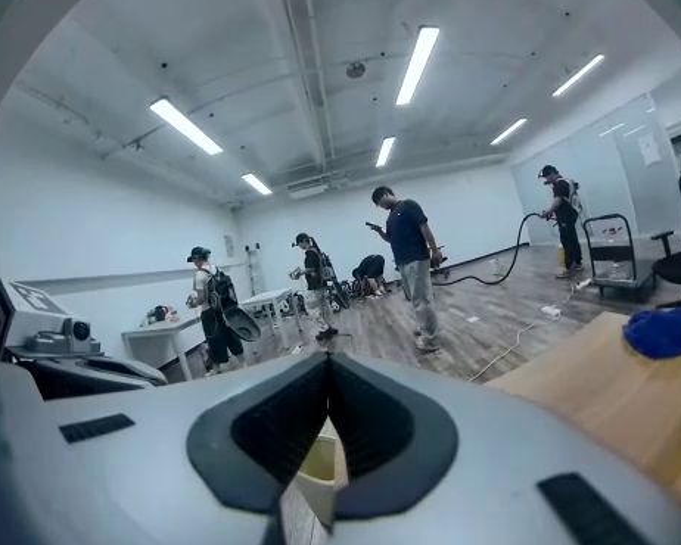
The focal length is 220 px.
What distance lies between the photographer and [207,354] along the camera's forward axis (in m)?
2.657

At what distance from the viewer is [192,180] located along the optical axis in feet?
11.586

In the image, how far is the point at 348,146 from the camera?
4.700 meters

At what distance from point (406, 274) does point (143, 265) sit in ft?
11.787

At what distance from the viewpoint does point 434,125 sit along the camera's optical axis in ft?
14.559

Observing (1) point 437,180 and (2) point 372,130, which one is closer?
(2) point 372,130

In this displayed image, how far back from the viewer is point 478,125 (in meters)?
4.681

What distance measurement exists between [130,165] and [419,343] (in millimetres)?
4620

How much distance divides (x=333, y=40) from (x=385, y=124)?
8.107ft

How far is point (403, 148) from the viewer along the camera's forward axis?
5.084 metres

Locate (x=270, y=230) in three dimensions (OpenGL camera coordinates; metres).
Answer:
(-1.916, 1.133, -5.822)

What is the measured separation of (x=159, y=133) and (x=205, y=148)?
89.0 centimetres

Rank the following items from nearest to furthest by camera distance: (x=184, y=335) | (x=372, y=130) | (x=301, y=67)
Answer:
(x=301, y=67) < (x=184, y=335) < (x=372, y=130)

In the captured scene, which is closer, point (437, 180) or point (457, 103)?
point (457, 103)

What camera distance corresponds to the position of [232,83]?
1940 mm

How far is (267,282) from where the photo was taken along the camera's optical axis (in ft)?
19.588

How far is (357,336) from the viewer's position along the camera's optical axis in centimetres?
299.5

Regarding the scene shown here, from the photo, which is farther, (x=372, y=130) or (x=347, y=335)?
(x=372, y=130)

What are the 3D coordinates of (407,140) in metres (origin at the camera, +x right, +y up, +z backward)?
(1.747, 3.292, -4.950)

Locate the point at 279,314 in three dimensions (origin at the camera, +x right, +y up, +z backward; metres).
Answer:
(-0.872, -0.616, -3.133)

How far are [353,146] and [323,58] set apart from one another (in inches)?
105.53

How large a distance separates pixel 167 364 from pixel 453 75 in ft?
22.174

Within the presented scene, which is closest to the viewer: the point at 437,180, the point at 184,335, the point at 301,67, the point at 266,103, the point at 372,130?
the point at 301,67
